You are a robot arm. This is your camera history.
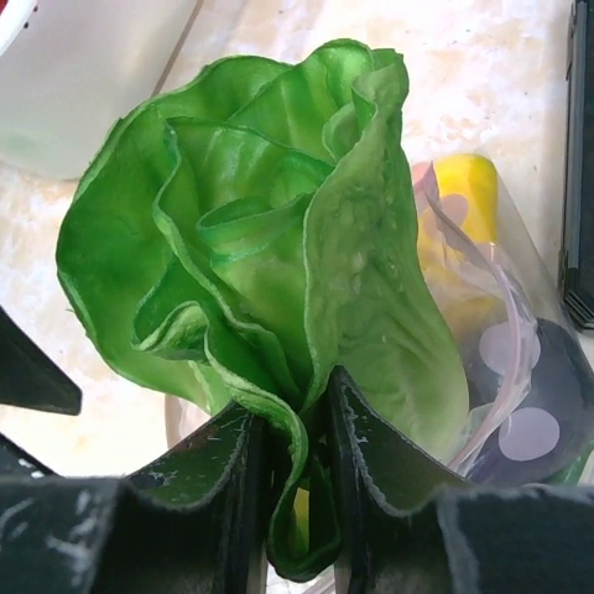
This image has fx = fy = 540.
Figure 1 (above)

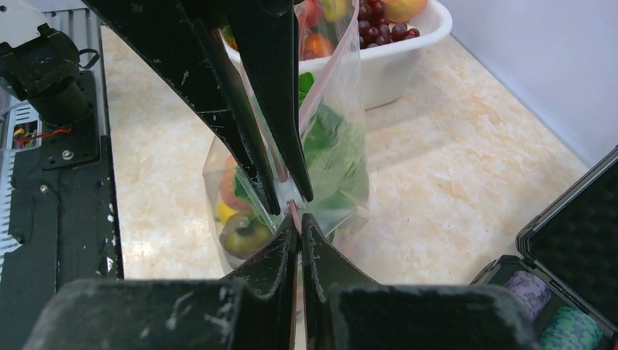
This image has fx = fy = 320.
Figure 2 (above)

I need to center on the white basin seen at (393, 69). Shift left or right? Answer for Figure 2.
right

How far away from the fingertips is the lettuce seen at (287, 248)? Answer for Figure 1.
4.2 centimeters

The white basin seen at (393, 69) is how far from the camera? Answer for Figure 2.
46.0 centimeters

